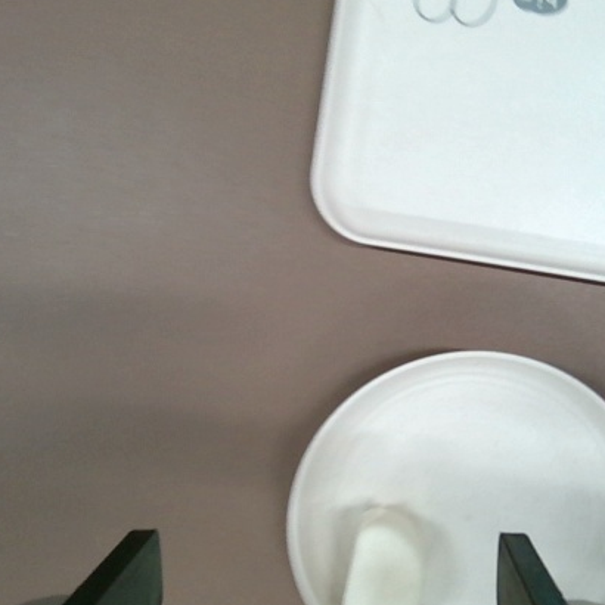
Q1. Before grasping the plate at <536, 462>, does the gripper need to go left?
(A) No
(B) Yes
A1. (A)

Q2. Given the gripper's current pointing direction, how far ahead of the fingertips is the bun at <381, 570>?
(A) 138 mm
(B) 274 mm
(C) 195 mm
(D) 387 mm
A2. (A)

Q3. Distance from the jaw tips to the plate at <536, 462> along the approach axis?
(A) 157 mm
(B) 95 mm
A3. (A)

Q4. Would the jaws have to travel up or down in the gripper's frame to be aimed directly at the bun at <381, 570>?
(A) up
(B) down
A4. (B)

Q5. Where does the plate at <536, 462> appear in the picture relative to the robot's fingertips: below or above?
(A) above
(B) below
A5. (A)

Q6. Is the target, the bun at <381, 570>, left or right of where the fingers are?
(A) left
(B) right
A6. (B)

